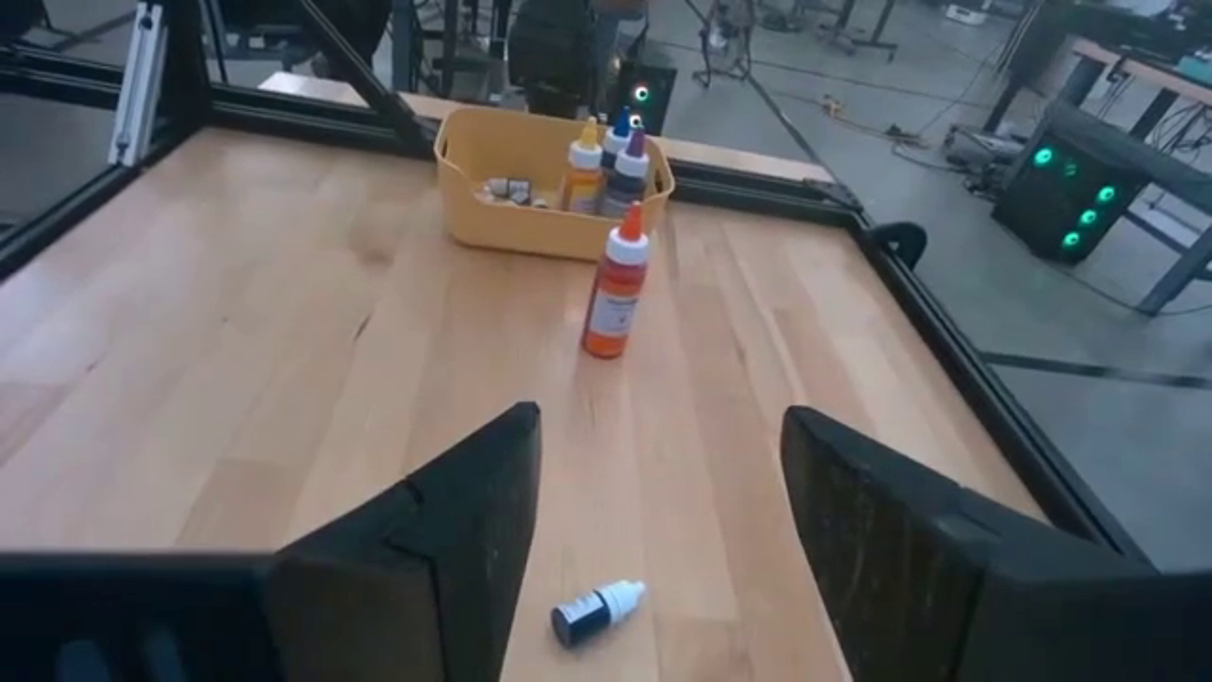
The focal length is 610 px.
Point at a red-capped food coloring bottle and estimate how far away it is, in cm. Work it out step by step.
Pixel: (625, 258)
Opposite edges: (600, 357), (638, 204)
Size in the image = √((638 - 600)² + (357 - 204)²) = 158 px
Physical size ≈ 11.4 cm
Depth = focal length × physical size / size in the image = 610 × 11.4 / 158 = 44.0 cm
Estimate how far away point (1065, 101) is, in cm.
320.4
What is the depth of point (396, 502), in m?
0.069
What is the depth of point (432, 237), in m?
0.545
